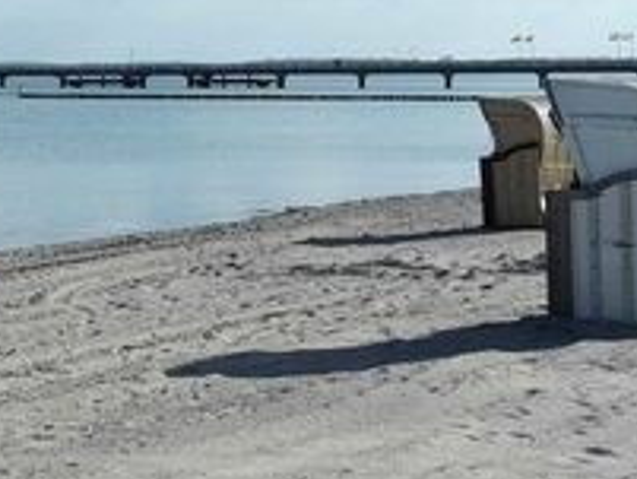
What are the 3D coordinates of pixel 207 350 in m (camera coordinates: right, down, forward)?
(-0.64, 0.64, 9.96)

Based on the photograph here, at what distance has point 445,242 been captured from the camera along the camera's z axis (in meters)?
16.3

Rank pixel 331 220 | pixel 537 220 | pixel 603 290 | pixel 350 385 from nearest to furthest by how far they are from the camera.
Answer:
pixel 350 385
pixel 603 290
pixel 537 220
pixel 331 220

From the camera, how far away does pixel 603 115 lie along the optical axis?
33.4ft

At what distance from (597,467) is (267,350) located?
11.0 feet

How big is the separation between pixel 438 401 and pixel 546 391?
1.83 feet

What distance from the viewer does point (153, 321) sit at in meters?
11.4

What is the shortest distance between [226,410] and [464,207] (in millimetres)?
13670

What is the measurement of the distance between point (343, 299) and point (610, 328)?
249 cm

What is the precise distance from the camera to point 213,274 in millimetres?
14239

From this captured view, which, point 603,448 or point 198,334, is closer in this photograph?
point 603,448

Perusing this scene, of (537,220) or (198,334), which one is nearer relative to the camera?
(198,334)

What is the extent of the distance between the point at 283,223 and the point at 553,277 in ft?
34.6

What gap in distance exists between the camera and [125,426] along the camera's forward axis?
7711 millimetres

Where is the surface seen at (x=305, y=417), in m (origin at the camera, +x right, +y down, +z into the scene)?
(-0.06, 0.80, 7.82)

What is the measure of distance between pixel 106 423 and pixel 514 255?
7.29 metres

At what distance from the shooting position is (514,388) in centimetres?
845

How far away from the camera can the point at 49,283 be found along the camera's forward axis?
46.4 ft

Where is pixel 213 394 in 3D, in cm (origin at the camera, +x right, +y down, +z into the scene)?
(-51, 76, 846)

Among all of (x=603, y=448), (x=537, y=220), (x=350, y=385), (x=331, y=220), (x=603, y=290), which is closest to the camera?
(x=603, y=448)

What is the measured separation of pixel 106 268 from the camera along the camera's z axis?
15.3 m

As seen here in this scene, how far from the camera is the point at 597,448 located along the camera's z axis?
714 centimetres

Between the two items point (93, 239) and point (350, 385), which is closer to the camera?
point (350, 385)
